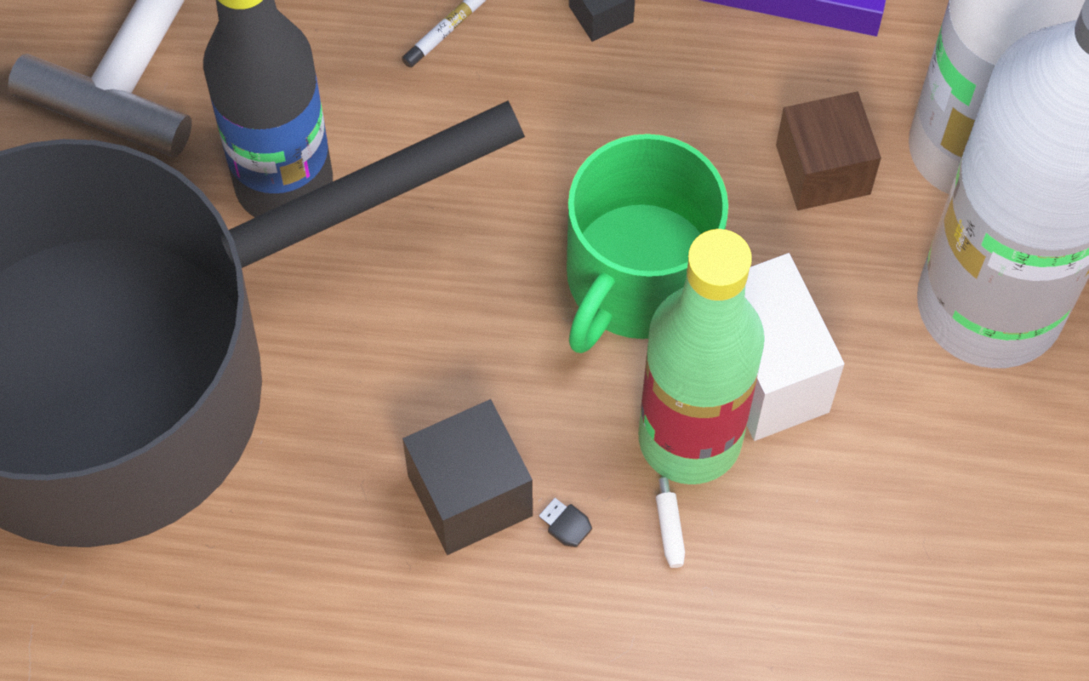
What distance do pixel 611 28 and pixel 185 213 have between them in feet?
0.985

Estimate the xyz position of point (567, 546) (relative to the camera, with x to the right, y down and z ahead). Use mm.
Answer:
(13, 115, 1276)

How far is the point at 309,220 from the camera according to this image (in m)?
1.226

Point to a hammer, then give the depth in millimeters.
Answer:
(111, 84), 1370 millimeters

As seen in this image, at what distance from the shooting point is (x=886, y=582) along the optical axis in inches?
49.99

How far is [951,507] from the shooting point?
1.288m

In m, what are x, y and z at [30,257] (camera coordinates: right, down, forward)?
(-0.304, -0.049, 1.346)

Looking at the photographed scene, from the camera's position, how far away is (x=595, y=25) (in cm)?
139.7

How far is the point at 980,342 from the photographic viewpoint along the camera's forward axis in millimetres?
1296

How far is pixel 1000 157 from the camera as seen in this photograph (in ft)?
3.718

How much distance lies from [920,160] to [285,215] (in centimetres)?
39.3

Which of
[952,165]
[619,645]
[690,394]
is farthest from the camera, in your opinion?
[952,165]

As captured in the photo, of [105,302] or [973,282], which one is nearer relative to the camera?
[973,282]

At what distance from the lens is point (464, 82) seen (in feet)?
4.592

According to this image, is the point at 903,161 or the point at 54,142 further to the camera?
the point at 903,161

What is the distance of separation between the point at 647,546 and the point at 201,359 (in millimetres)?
280

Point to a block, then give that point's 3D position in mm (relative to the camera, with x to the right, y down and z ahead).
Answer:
(789, 351), at (135, 6, 1250)

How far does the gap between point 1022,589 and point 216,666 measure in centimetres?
44.8

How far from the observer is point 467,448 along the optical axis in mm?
1239
